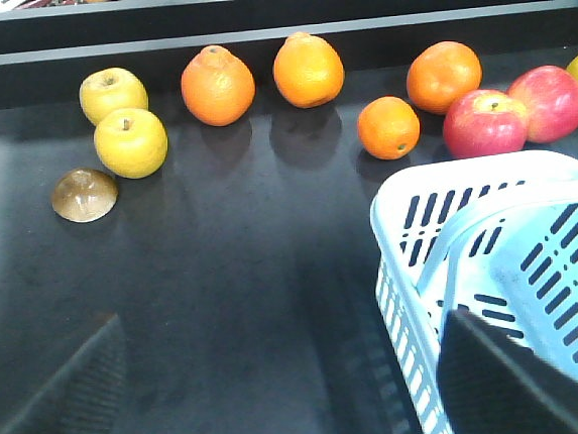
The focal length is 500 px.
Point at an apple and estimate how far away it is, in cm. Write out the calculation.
Location: (551, 95)
Opposite edges: (534, 68), (564, 135)
Size in pixels = √((564 − 534)² + (135 − 68)²) = 73 px
Physical size ≈ 8.9 cm
Distance from the camera = focal length × physical size ÷ size in pixels = 500 × 8.9 ÷ 73 = 61.0 cm
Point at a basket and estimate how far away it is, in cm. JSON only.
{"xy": [505, 237], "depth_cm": 51.1}
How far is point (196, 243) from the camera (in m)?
0.553
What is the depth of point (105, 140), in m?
0.566
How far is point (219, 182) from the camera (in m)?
0.611
